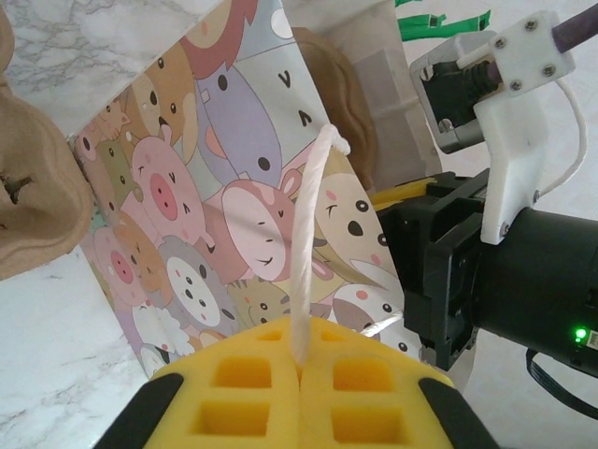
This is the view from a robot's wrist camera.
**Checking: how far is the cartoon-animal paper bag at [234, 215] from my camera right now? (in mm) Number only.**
174

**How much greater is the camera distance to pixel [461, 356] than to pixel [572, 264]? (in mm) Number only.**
35

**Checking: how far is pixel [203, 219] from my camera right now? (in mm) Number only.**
191

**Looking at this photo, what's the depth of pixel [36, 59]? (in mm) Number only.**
304

